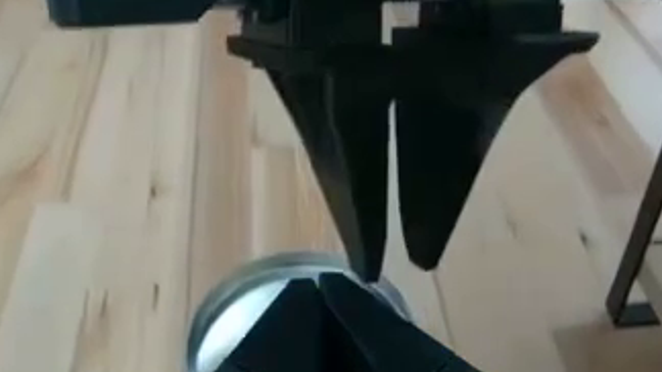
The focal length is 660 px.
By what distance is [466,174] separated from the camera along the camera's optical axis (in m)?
0.20

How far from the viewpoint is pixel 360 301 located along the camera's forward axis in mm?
95

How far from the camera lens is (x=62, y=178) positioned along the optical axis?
0.39m

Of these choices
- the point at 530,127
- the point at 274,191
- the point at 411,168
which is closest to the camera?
the point at 411,168

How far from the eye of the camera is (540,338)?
0.991 ft

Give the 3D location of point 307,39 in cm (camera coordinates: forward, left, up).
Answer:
(16.0, 0.6, 3.5)

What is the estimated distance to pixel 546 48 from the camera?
0.18 metres

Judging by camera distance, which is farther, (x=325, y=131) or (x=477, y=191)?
(x=477, y=191)

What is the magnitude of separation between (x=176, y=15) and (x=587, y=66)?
1.182 ft

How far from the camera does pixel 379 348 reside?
7.9 cm

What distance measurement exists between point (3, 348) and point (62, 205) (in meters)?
0.10

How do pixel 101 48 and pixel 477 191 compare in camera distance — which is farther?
pixel 101 48

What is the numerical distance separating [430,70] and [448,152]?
2.4 centimetres

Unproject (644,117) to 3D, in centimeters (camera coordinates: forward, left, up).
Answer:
(40.4, -17.9, 3.9)

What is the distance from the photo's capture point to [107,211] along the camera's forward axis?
37.1 cm

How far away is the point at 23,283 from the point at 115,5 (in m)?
0.25

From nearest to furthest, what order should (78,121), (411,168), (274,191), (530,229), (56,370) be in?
(411,168), (56,370), (530,229), (274,191), (78,121)

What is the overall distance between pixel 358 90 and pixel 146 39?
0.38 metres

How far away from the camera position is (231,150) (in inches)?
15.86

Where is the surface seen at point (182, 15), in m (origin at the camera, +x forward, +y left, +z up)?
(0.144, 0.033, 0.038)

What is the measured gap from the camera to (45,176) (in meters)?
0.39

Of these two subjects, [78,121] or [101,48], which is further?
[101,48]

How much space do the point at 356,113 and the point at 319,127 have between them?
0.01m
